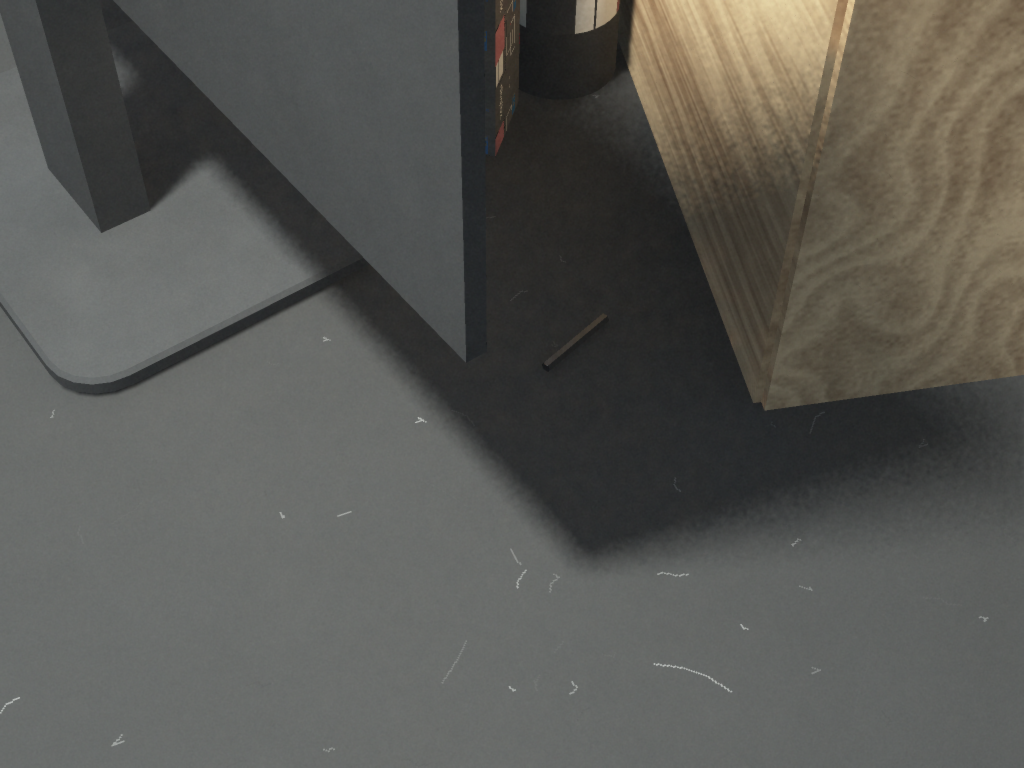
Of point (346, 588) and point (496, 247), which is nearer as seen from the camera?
point (346, 588)

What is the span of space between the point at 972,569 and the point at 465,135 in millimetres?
292

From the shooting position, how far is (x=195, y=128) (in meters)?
0.71

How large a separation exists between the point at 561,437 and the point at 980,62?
0.722 ft

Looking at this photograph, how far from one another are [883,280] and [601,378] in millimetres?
127

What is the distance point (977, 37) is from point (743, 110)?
4.52 inches

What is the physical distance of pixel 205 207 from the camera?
676mm

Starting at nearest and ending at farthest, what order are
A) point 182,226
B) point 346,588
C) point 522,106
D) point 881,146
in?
point 881,146
point 346,588
point 182,226
point 522,106

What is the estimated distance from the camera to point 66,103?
0.61m

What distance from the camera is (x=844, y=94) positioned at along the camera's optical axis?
48.7 centimetres

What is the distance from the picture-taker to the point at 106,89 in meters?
0.62

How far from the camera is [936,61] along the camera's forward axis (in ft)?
1.58

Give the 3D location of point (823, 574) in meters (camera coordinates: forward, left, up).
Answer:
(0.560, -0.119, -0.073)

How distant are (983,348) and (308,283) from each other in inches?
11.42

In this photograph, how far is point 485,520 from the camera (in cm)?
57.5

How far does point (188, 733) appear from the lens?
51.5cm

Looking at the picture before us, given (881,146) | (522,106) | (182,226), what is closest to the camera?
(881,146)

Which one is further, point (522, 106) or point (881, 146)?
point (522, 106)

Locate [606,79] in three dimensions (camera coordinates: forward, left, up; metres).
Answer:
(0.750, -0.048, 0.156)

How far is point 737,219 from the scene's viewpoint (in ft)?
1.98

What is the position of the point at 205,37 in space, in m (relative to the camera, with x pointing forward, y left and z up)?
(0.511, 0.107, 0.121)

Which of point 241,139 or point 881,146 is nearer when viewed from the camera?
point 881,146

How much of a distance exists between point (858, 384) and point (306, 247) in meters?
0.25
